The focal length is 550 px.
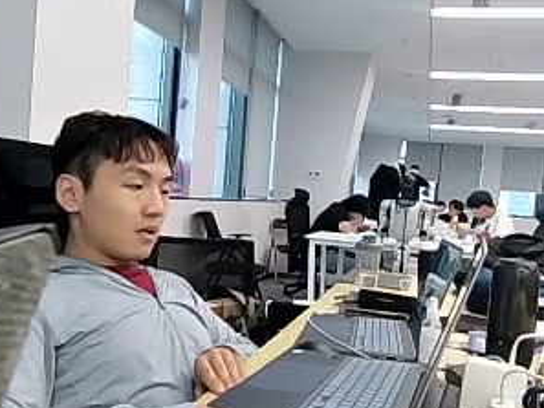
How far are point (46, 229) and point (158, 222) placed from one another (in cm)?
84.0

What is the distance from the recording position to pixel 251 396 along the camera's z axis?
28.18 inches

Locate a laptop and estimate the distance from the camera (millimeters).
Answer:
(334, 396), 720 millimeters

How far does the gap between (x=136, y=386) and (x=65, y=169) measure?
0.36m

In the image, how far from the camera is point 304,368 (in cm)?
83.3

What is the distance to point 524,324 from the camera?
1.01 m

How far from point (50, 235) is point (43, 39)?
165.5 centimetres

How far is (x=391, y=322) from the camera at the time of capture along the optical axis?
1.19 metres

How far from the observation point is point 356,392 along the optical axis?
0.74m

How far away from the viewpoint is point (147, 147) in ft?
2.98

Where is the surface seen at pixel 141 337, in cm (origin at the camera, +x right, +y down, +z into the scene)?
(-19.4, 20.2, 84.5)

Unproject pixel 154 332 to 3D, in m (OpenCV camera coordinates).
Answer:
(-0.179, 0.198, 0.863)

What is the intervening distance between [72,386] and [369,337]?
0.54m

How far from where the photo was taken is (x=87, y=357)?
806 millimetres

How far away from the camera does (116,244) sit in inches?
35.01
